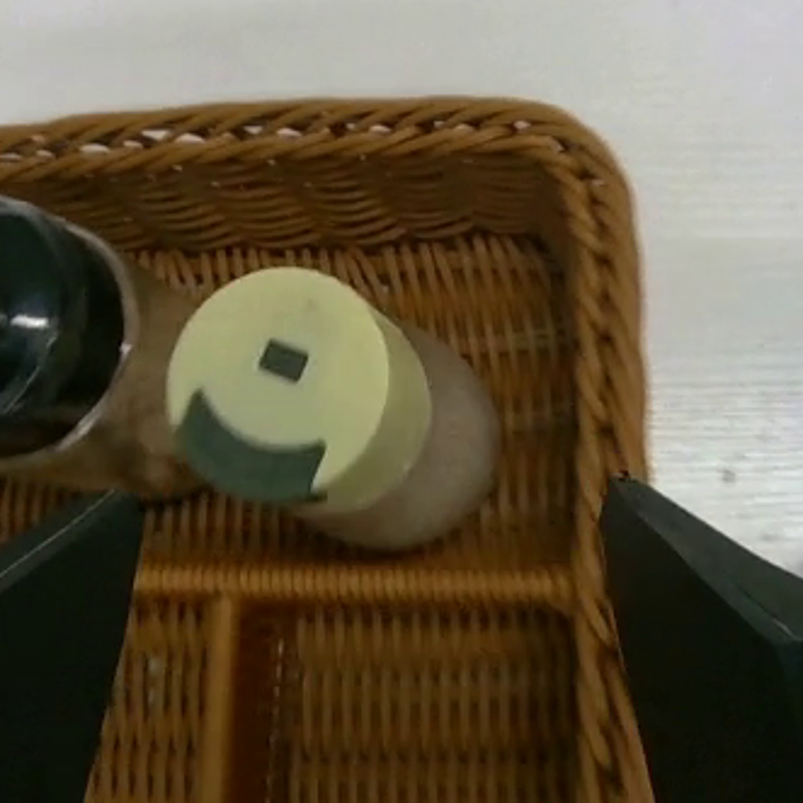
Judging by the image, how wide do you think the yellowish cap at (302, 401) is, in centimetres? Reply in plain English. Something like 5.5 centimetres.
Distance of the wicker tray from the lens, in centimetres? Reply in plain English. 27.6 centimetres.
